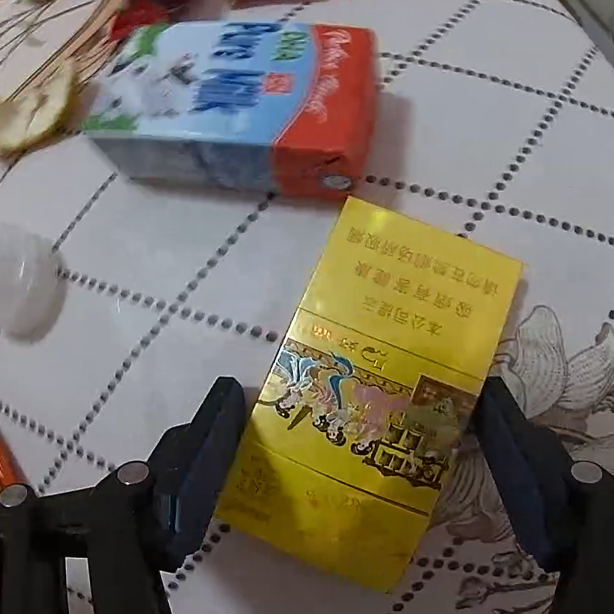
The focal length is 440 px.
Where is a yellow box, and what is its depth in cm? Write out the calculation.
Location: (362, 410)
Endpoints: (276, 357), (462, 430)
Span in the image = √((462 - 276)² + (430 - 357)²) = 200 px
Real span ≈ 4.9 cm
Distance = focal length · real span / span in the image = 440 · 4.9 / 200 = 10.8 cm
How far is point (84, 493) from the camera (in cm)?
6.2
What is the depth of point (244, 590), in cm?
10.2
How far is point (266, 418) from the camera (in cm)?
10.2
